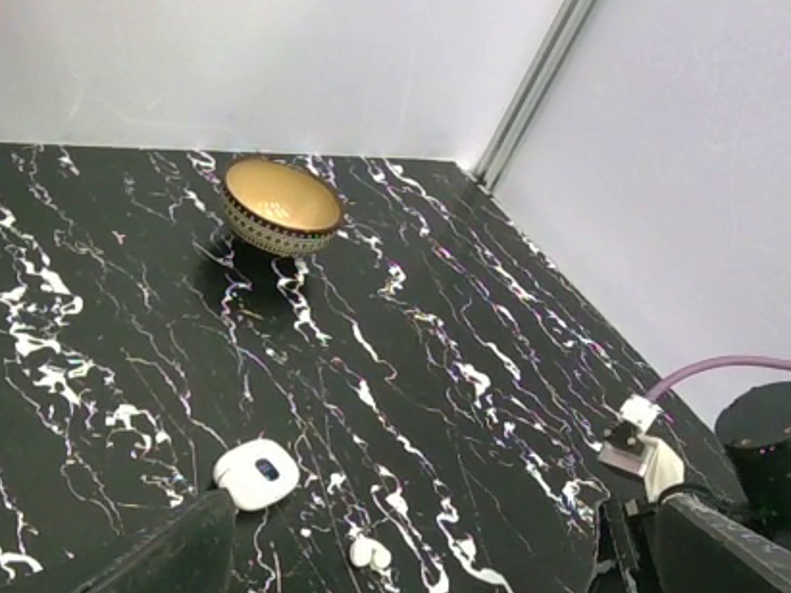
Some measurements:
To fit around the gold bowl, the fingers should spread 10.2 cm.
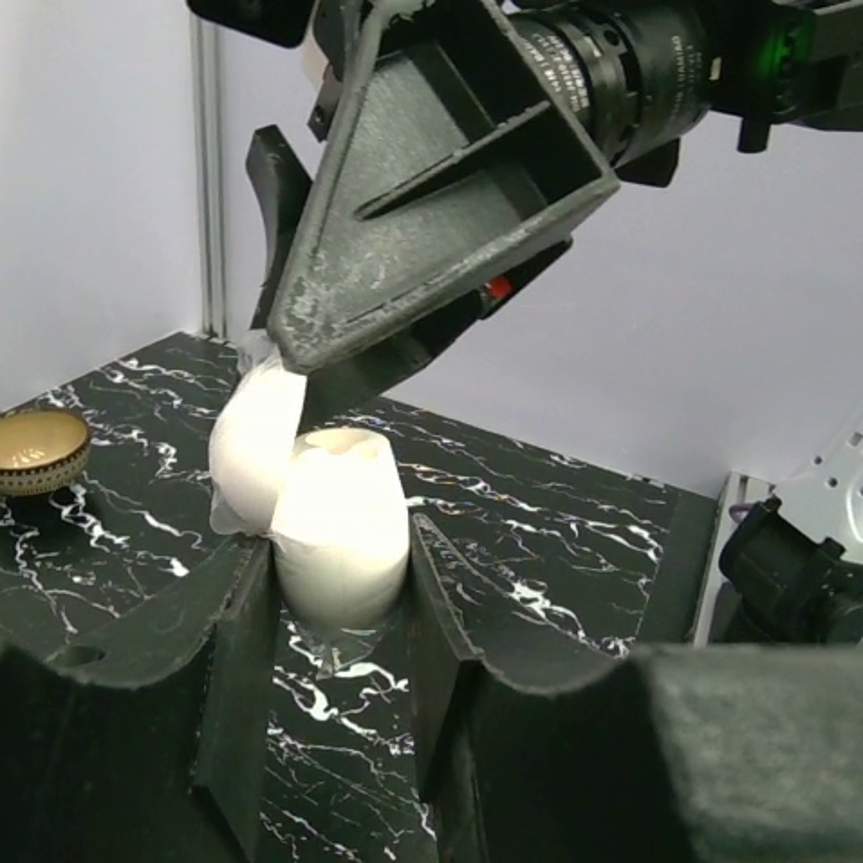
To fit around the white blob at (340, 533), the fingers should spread 2.4 cm.
